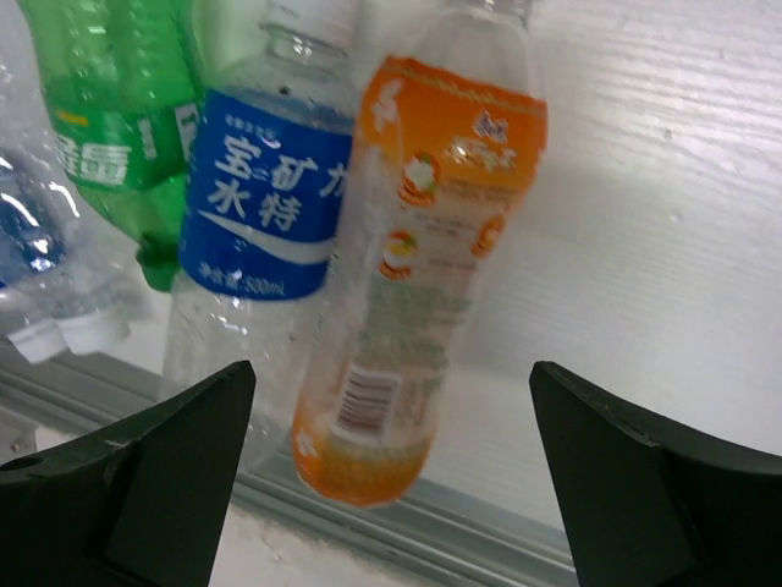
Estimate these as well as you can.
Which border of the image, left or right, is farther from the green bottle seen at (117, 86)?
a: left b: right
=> b
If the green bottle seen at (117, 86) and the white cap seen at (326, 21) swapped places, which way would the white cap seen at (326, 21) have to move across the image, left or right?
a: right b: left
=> b
